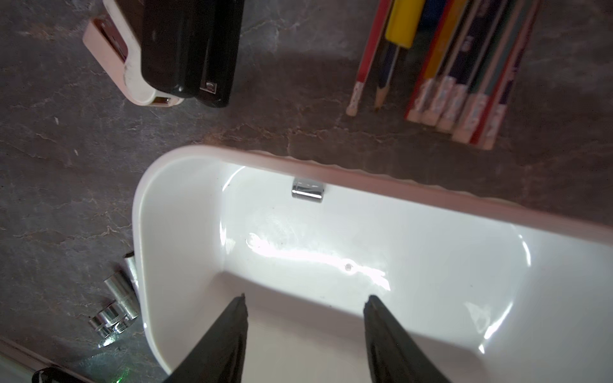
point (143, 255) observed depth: 13.2 centimetres
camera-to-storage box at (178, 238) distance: 15.5 centimetres
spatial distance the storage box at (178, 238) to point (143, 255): 2.5 centimetres
